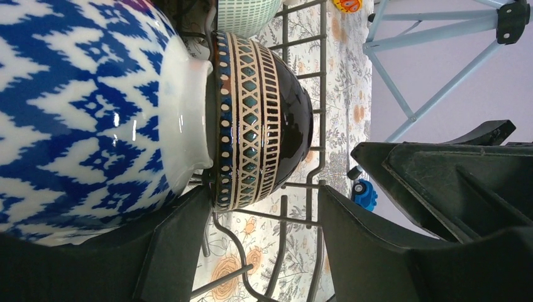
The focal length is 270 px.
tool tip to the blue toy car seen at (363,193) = 44.1 cm
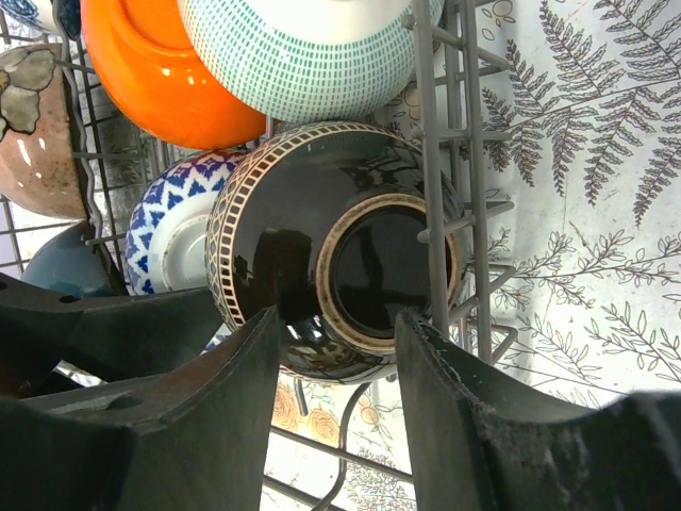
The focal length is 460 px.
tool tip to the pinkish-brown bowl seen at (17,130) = 26.7 cm
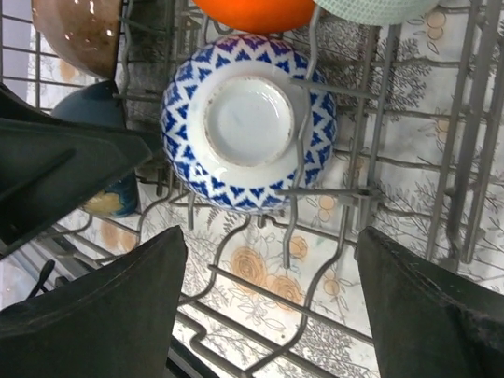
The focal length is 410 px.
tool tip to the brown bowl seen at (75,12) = 25.7 cm
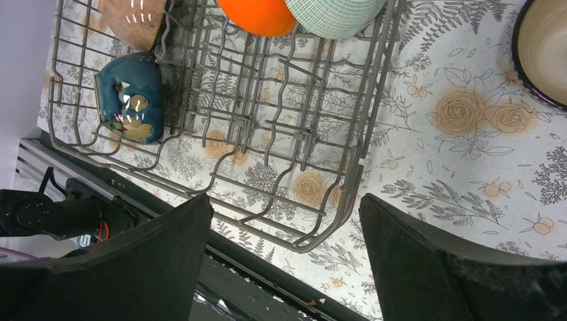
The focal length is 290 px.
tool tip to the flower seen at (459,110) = 21.7 cm
